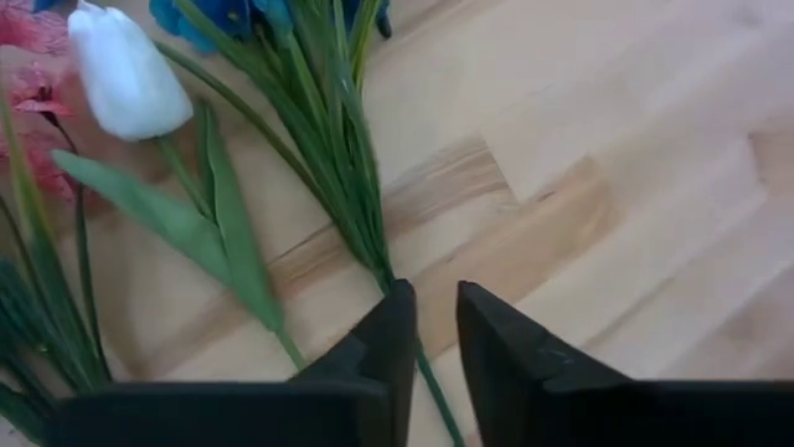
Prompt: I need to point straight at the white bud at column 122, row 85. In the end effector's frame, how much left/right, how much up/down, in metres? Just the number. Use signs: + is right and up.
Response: -0.102, 0.055

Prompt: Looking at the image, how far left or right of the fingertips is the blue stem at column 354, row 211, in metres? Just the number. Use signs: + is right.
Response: -0.029

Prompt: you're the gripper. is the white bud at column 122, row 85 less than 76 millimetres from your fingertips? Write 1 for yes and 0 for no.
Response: 0

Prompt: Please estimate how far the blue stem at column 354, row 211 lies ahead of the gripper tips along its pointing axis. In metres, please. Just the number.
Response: 0.061

